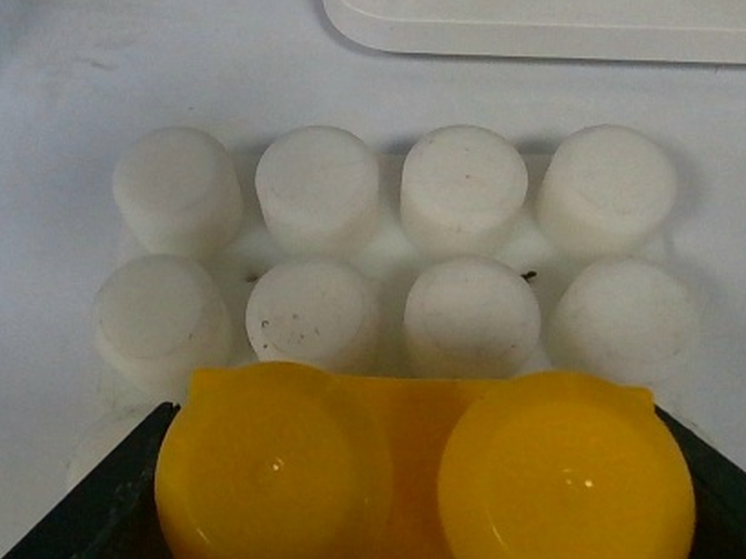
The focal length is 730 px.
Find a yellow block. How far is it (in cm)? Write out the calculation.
Location: (526, 503)
Opposite edges: (157, 471), (692, 514)
Apparent size = sqrt((692 - 157)**2 + (514 - 471)**2) = 537 px
Actual size ~ 5.6 cm
Depth = focal length * actual size / apparent size = 730 * 5.6 / 537 = 7.6 cm
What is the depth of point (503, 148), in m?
0.165
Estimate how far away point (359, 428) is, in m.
0.078
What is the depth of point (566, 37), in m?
0.191
